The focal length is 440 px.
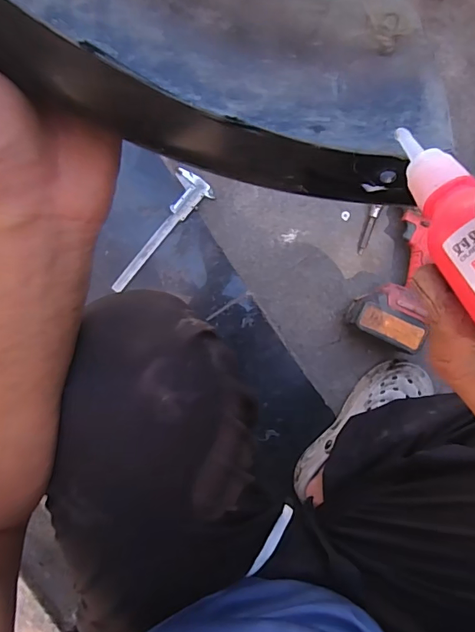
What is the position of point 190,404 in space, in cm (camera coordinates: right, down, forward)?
(-2.8, 5.3, 25.9)

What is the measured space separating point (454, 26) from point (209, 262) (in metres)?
0.530

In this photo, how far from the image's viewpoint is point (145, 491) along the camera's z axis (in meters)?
0.262

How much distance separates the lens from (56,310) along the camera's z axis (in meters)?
0.221

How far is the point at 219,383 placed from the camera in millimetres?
275

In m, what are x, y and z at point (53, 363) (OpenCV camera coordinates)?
(-0.098, 0.026, 0.237)

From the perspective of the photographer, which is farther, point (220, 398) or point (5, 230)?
point (220, 398)

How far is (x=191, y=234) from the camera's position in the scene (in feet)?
2.395

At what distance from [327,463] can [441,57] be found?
65.6 cm

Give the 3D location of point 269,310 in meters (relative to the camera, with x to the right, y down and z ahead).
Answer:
(0.053, -0.007, 0.741)

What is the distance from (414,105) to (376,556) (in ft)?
1.219

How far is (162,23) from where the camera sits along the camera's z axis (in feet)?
0.702

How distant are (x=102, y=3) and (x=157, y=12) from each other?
2.4cm

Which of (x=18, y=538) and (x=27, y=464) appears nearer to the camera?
(x=27, y=464)

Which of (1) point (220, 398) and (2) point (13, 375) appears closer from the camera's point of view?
(2) point (13, 375)

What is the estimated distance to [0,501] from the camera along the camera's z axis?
27.0cm

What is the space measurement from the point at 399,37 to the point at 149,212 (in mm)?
558

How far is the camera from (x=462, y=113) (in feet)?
2.301

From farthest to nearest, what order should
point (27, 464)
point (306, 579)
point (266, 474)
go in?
point (266, 474)
point (306, 579)
point (27, 464)

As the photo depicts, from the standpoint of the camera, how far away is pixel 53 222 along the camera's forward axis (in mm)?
192

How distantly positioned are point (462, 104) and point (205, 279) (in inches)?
19.46

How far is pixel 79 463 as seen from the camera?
271 millimetres

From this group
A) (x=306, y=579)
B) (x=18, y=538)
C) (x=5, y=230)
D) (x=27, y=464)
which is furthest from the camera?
(x=306, y=579)
